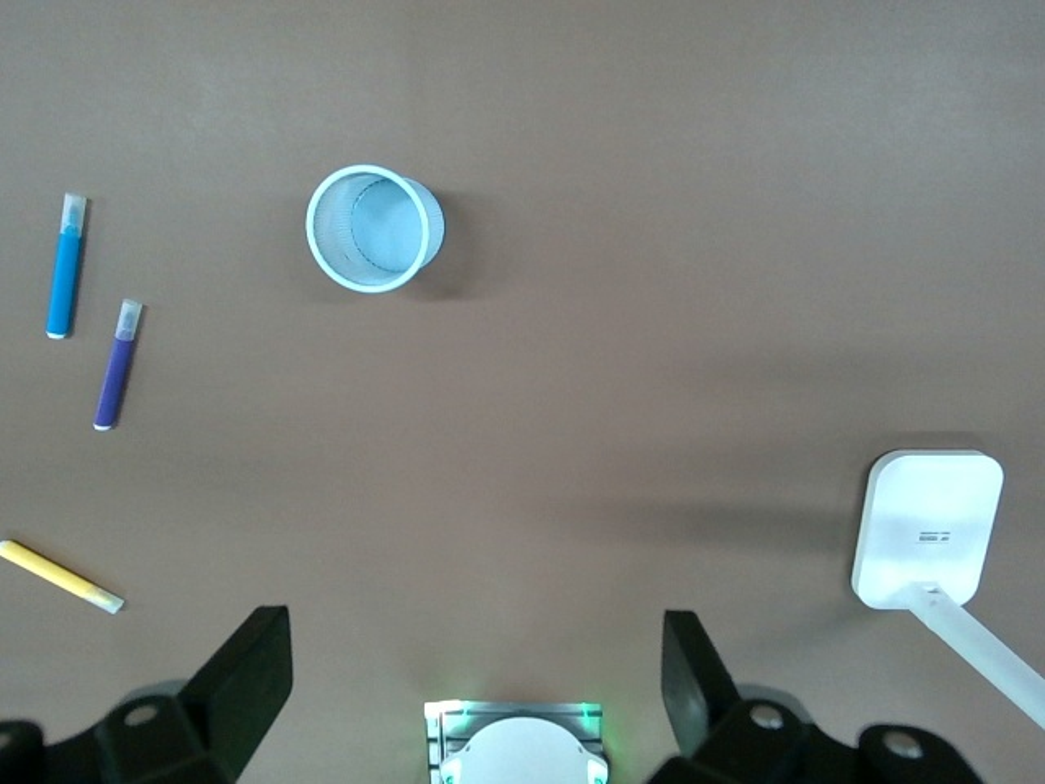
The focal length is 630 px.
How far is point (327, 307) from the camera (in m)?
0.57
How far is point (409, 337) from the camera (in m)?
0.58
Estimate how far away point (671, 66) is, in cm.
51.2
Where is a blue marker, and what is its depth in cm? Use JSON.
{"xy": [67, 257], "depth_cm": 55.4}
